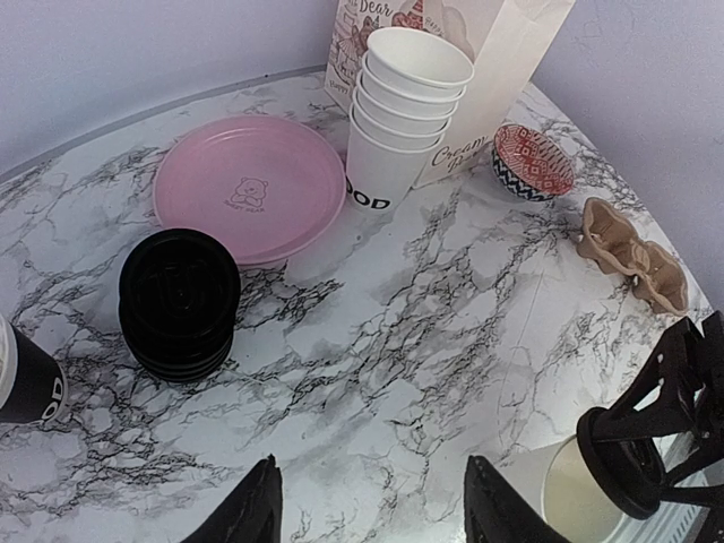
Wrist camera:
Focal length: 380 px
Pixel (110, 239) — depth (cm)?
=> 32.8 cm
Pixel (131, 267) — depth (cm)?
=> 23.3 cm
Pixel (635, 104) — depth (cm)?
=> 54.4 cm
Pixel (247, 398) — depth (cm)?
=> 29.5 cm
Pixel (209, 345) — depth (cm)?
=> 24.8 cm
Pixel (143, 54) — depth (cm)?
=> 35.9 cm
